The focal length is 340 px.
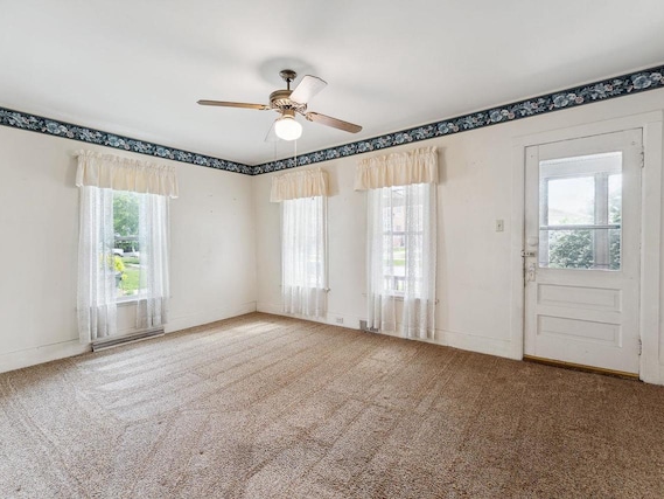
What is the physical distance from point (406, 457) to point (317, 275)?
2.91m

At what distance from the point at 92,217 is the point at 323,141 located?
2690 mm

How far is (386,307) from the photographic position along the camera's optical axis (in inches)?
155

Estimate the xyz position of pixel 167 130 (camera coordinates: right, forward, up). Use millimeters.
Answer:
(-1826, 3804, 1327)

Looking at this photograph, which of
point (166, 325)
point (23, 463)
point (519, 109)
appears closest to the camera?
point (23, 463)

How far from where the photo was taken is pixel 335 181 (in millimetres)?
4399

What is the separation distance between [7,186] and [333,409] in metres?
3.52

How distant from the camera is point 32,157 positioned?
10.9 feet

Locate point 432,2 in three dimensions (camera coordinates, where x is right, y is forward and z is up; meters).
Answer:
(0.56, 1.85, 1.37)

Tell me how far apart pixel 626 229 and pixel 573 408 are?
4.85ft

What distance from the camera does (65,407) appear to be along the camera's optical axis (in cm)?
248

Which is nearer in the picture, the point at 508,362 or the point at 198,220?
the point at 508,362

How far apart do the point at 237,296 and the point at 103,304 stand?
182 centimetres

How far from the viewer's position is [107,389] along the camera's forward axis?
2751 millimetres

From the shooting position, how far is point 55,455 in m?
1.96

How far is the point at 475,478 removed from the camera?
1.69 m

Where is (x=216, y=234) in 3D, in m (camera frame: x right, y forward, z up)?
(-1.66, 4.90, 0.22)

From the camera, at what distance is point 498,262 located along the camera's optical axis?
3217 millimetres

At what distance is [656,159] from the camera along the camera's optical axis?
2.48 meters

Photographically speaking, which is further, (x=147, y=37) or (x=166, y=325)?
(x=166, y=325)

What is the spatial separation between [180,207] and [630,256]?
4794 millimetres

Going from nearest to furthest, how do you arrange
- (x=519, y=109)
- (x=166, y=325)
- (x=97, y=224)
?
(x=519, y=109)
(x=97, y=224)
(x=166, y=325)
